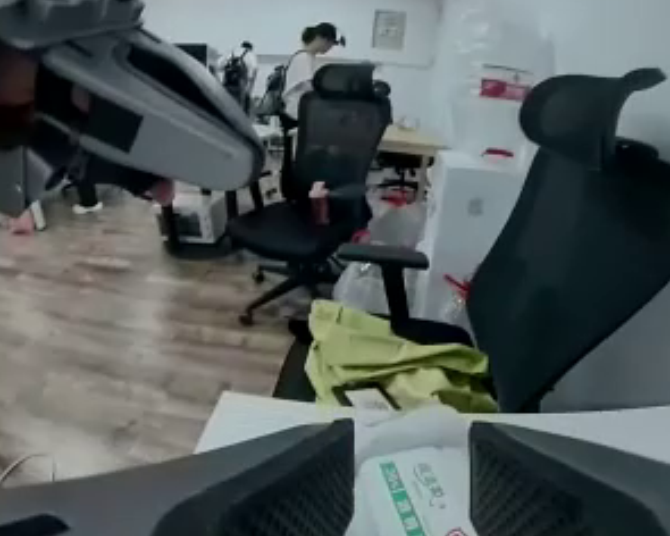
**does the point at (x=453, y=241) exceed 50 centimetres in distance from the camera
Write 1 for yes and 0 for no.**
1

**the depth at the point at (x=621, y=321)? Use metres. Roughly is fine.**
About 0.34 metres.

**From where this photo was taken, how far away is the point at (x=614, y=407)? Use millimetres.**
491 millimetres from the camera.

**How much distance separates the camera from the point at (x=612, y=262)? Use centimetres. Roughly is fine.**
Estimated at 39 centimetres.

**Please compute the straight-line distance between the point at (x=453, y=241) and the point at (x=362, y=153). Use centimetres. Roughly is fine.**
Looks like 71 centimetres.

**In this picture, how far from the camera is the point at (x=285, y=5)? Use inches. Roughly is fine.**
It's 188 inches away.

